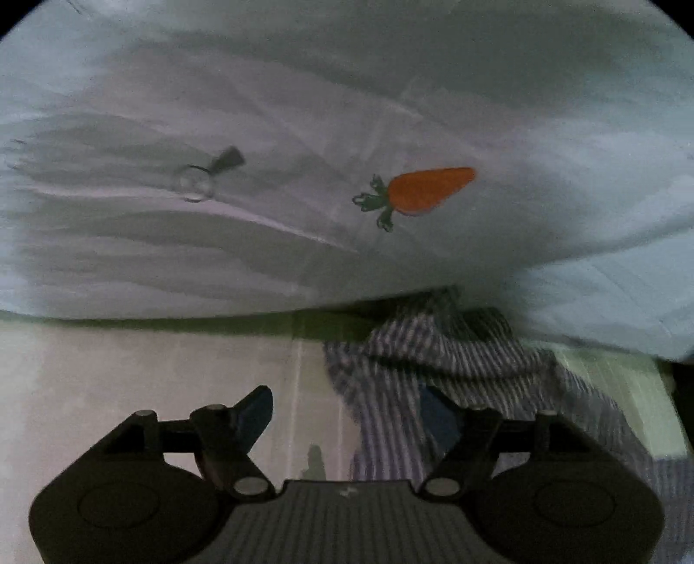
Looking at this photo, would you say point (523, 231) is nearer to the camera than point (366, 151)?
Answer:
Nope
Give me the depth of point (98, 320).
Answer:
Maybe 24.1 cm.
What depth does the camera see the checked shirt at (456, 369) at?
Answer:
Looks like 26.1 cm.
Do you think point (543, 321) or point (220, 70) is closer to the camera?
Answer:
Point (220, 70) is closer to the camera.
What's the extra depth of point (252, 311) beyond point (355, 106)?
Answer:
My estimate is 10.2 cm.
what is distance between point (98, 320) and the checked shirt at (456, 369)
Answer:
Straight line: 33.8 cm.
